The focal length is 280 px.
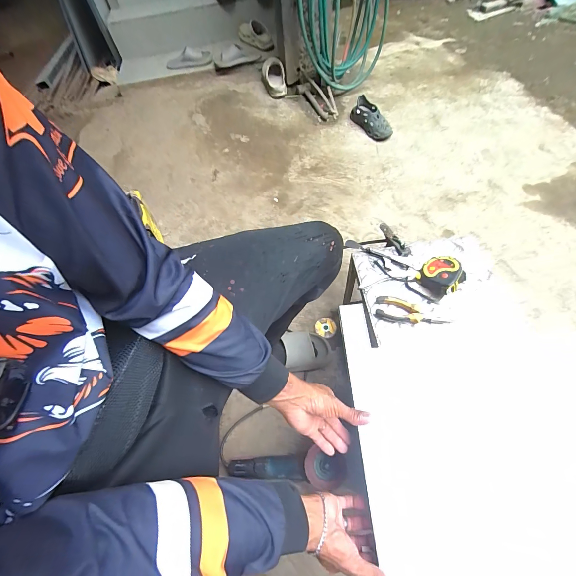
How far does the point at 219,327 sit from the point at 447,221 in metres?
1.09

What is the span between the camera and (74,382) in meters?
0.23

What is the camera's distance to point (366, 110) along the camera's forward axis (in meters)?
1.40

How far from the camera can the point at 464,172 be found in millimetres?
1220

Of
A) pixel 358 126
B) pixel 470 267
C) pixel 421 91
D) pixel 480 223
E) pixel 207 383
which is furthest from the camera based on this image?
pixel 421 91

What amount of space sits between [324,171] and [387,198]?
0.31 metres

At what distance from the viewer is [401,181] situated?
1.25 meters

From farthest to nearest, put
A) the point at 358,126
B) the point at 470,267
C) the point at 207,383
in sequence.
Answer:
the point at 358,126 > the point at 470,267 > the point at 207,383

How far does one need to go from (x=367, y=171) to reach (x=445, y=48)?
138.8 cm

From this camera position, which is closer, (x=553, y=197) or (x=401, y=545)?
(x=401, y=545)

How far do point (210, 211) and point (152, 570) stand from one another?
3.795ft

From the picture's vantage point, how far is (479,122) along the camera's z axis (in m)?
1.38

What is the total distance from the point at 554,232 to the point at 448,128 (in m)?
0.69

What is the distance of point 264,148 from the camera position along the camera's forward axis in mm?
1453

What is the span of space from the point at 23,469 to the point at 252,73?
6.221ft

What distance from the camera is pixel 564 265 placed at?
0.96 metres

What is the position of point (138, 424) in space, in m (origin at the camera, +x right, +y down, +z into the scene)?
(-0.182, 0.167, 0.341)

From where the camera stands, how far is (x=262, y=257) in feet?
1.48

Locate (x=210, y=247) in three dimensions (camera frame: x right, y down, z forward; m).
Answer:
(-0.125, -0.065, 0.449)

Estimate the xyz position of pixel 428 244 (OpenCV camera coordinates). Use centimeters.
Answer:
(35.4, -11.0, 70.4)

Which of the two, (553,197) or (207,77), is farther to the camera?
(207,77)

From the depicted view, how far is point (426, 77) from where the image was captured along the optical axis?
165.5cm

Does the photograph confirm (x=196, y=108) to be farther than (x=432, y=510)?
Yes
